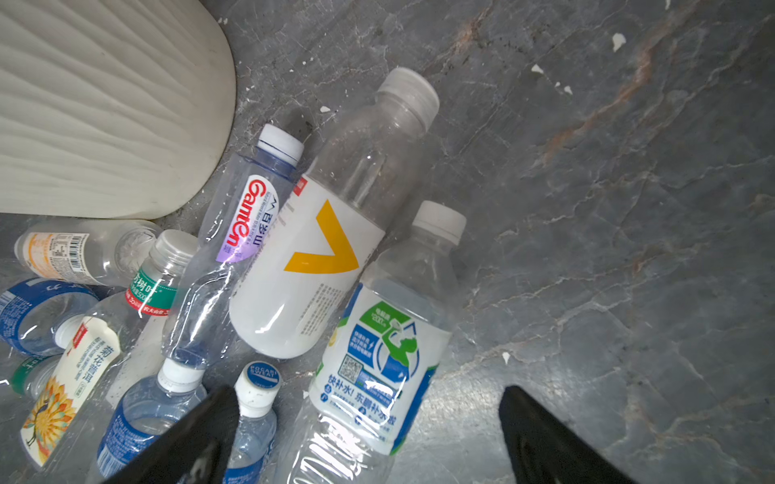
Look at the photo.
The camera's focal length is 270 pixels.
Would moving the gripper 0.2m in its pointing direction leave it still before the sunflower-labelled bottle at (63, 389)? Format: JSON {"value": false}
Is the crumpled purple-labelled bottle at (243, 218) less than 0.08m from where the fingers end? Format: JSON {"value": false}
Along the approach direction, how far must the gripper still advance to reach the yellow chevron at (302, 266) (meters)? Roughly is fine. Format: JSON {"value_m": 0.07}
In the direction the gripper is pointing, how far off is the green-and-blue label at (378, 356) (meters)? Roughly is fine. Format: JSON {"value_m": 0.04}
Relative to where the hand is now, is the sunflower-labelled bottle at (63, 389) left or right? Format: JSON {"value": "left"}
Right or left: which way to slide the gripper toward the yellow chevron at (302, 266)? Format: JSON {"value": "left"}
